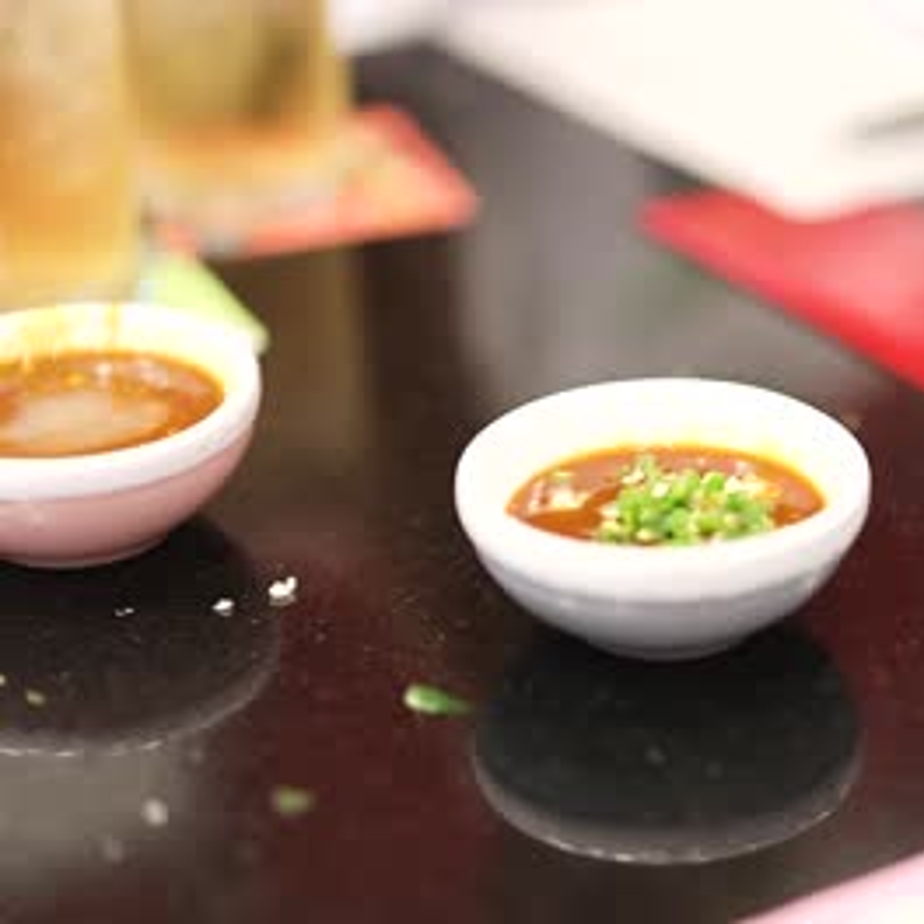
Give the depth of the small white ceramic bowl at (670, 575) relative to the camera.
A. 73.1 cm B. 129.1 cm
A
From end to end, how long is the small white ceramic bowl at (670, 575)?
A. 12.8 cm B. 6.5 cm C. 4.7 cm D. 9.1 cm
D
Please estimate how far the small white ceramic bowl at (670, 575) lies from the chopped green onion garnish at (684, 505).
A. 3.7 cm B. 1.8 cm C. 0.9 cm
A
